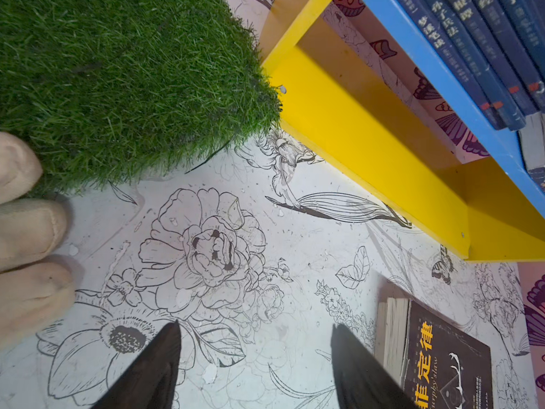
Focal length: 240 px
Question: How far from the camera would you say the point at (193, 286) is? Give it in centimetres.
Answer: 18.9 centimeters

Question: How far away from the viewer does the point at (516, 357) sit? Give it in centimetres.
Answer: 51.5 centimeters

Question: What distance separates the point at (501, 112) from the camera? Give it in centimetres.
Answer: 20.9 centimeters

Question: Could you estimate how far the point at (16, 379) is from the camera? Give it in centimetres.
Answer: 12.4 centimeters

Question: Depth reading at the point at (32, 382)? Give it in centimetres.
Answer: 12.8 centimeters

